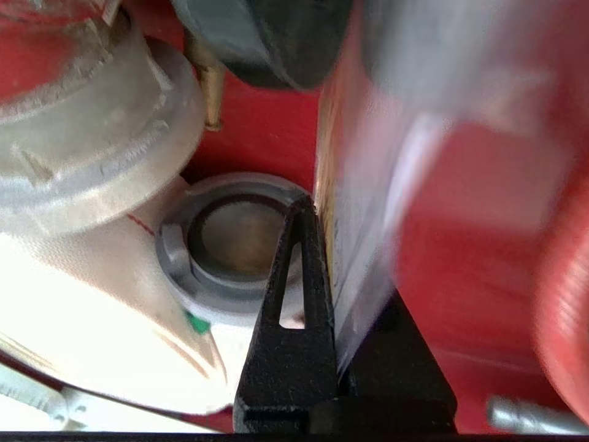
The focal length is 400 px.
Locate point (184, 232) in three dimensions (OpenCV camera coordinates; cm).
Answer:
(-6.6, 0.7, 23.5)

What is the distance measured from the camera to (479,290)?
35.8 centimetres

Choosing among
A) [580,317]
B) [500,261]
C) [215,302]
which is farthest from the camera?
[500,261]

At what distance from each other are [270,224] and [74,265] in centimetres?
11.2

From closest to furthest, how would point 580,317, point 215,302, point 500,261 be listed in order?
point 580,317
point 215,302
point 500,261

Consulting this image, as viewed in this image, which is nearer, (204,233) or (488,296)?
(204,233)

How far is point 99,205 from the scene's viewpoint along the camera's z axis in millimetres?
150

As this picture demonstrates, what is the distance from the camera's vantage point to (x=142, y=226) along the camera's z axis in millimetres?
237

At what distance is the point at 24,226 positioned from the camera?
149 millimetres

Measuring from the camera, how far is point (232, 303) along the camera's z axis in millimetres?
221

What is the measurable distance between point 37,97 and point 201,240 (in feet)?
0.42

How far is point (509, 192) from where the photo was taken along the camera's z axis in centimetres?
26.1

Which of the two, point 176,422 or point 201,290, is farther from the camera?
point 176,422

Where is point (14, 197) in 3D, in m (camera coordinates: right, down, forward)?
(-0.104, -0.009, 0.144)

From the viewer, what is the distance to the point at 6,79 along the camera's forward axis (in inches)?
4.76

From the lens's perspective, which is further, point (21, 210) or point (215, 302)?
point (215, 302)

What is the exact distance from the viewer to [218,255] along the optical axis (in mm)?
240

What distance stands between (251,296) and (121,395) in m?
0.25

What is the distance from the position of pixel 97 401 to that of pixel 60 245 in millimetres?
264

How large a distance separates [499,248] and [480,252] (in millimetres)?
14

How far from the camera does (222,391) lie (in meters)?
0.32

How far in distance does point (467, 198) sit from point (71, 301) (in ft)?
0.86

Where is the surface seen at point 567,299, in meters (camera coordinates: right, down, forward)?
(0.090, 0.026, 0.132)
